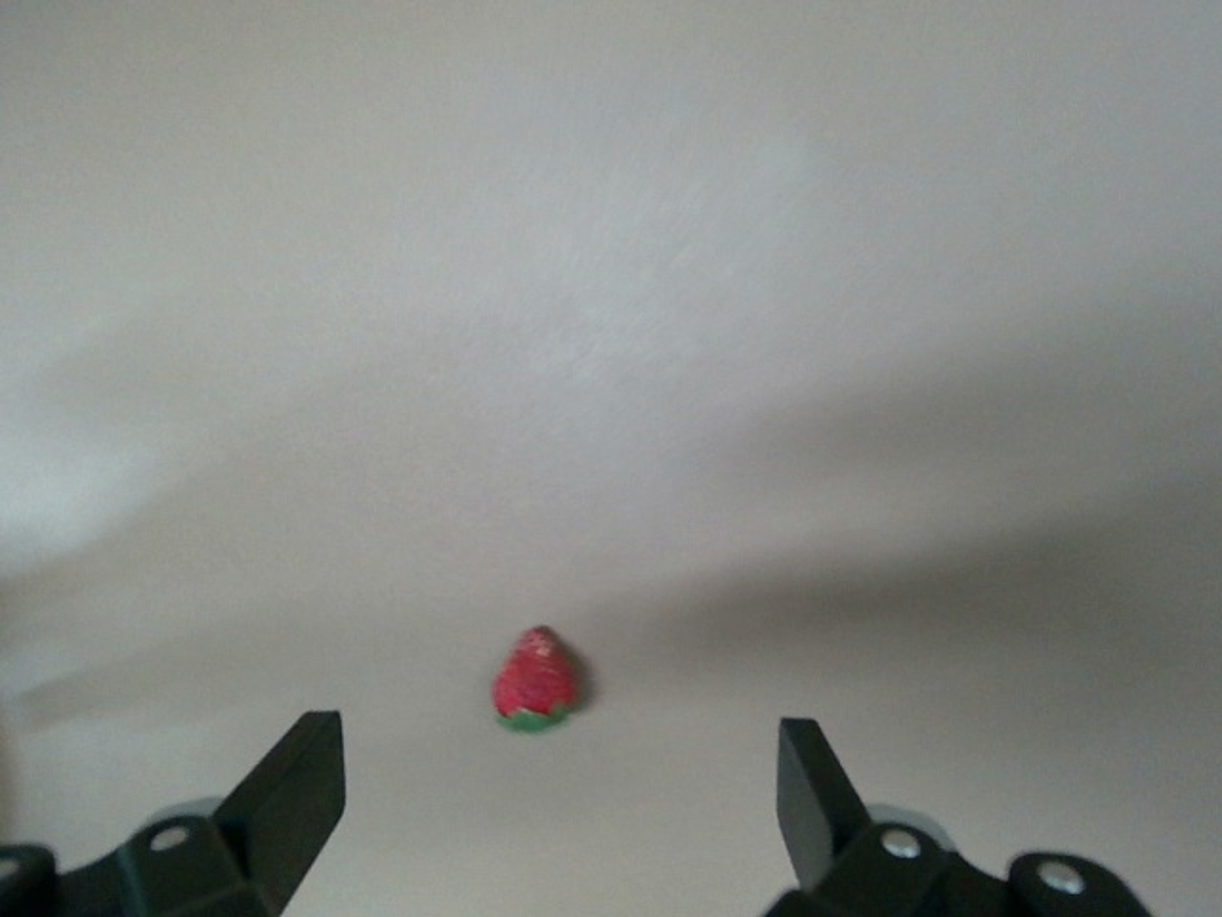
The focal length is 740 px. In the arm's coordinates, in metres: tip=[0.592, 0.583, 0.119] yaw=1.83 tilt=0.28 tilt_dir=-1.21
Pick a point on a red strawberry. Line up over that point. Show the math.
Red strawberry: at (537, 692)
Going straight down, the gripper lands at: (670, 577)
Offset right in the picture ≈ -0.049 m
Offset up in the picture ≈ -0.046 m
Picture right, in the arm's axes = (cos(yaw), sin(yaw)) = (cos(1.83), sin(1.83)) = (-0.256, 0.967)
Picture up, in the arm's axes = (-sin(yaw), cos(yaw)) = (-0.967, -0.256)
Move = offset right × picture right + offset up × picture up = -0.049 × (-0.256, 0.967) + (-0.046) × (-0.967, -0.256) = (0.057, -0.036) m
Target = tip + move = (0.592, 0.583) + (0.057, -0.036) = (0.649, 0.547) m
Distance to move = √(0.057² + (-0.036)²) = 0.067 m
Already lined up (within 0.02 m)? 0.067 ≥ 0.02, so no
